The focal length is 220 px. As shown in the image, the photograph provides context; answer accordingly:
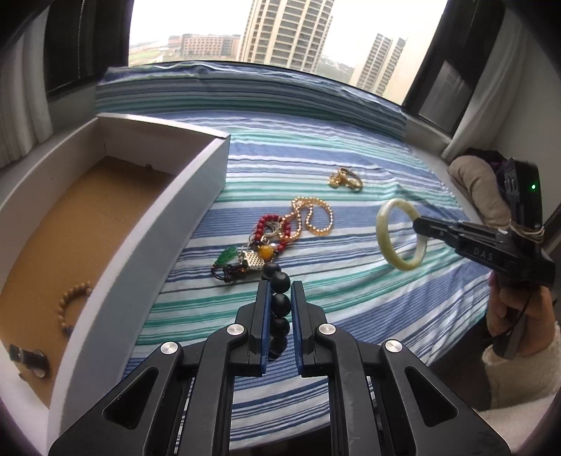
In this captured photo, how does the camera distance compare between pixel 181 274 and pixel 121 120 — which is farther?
pixel 121 120

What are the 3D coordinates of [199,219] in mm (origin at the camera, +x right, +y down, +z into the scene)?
(-116, -18, 302)

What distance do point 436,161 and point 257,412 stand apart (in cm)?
123.0

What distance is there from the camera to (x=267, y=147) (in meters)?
0.48

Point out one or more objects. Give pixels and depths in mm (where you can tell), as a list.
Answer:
- tan bead bracelet (71,301)
- pillow (480,182)
- open white box (196,175): 237 mm
- amber bead strand (311,218)
- dark strap (27,355)
- bangle (384,231)

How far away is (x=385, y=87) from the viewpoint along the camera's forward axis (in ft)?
2.58

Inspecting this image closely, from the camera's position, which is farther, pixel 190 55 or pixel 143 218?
pixel 190 55

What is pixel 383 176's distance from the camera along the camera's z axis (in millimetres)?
534

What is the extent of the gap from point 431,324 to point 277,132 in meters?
0.57

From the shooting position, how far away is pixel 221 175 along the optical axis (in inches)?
12.82

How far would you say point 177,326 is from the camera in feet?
0.70

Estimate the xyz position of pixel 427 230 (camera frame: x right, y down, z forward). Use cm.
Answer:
(16.9, -0.1, 20.3)

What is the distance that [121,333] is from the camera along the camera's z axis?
152mm

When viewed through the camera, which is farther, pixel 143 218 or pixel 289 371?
pixel 289 371

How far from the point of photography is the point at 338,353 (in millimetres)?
60

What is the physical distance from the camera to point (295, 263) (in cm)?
30.5

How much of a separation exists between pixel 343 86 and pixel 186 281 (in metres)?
0.86

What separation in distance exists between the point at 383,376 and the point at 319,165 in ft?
1.58
